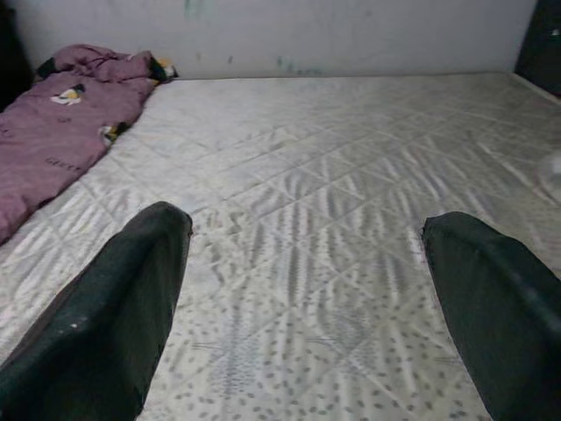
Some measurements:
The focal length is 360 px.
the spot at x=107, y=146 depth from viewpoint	91.6 cm
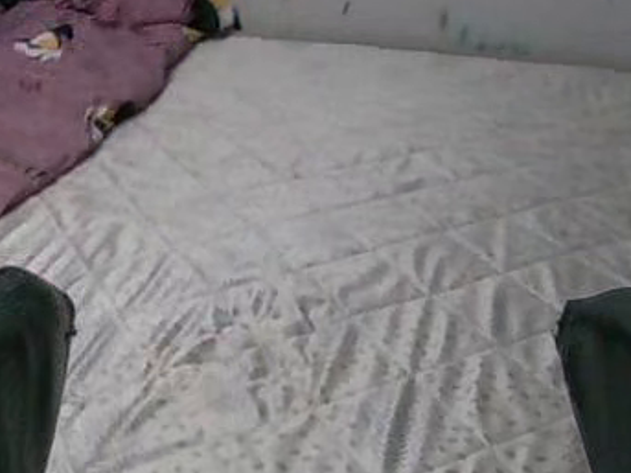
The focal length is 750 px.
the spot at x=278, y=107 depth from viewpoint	118.1 cm
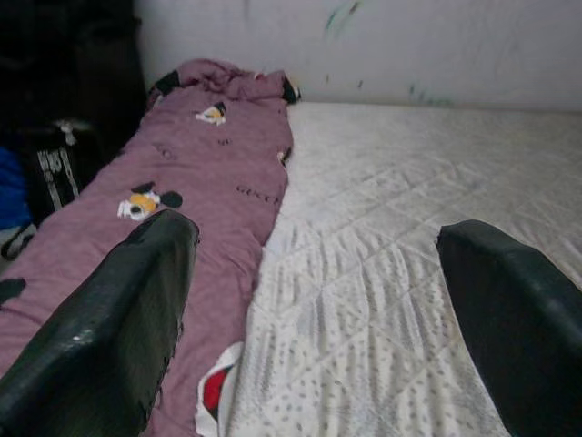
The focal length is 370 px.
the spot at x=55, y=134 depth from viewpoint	109.5 cm
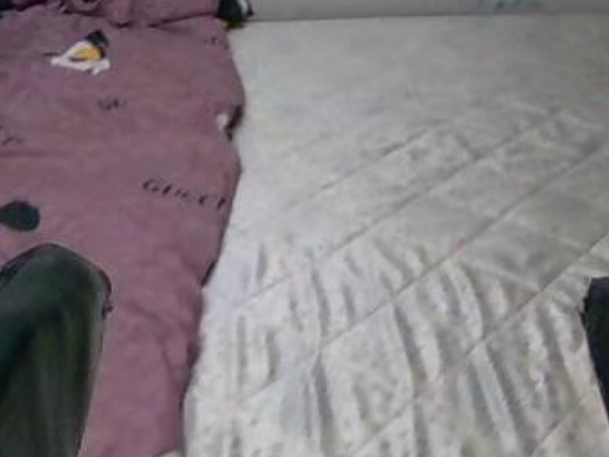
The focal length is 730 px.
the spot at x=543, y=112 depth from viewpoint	102.0 cm
